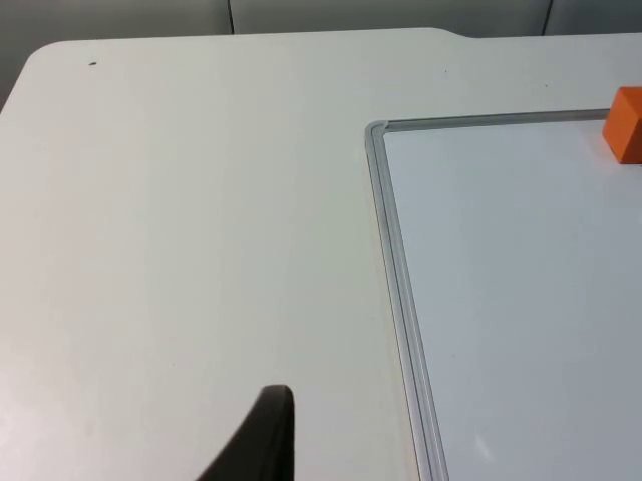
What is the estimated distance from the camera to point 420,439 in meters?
0.393

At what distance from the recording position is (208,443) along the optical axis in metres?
0.389

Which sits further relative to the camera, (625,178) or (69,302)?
(625,178)

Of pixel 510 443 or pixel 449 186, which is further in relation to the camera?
pixel 449 186

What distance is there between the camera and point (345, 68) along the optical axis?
2.245ft

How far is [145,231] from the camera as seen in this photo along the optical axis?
514 millimetres

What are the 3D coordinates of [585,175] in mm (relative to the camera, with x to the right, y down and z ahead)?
(233, -68, 554)

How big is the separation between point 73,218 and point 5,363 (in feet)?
0.468

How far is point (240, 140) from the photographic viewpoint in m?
0.598

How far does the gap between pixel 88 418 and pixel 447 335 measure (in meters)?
0.250

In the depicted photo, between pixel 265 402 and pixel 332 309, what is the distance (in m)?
0.357

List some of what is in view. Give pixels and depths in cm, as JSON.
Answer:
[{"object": "bare table", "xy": [180, 221], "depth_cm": 52.2}]

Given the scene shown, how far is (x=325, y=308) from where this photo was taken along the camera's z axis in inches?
18.18

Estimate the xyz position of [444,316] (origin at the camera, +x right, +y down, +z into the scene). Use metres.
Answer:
(0.089, 0.048, 0.456)

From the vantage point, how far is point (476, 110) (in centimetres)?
62.9

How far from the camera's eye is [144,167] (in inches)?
22.43

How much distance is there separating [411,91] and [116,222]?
1.088ft

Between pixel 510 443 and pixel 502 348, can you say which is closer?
pixel 510 443
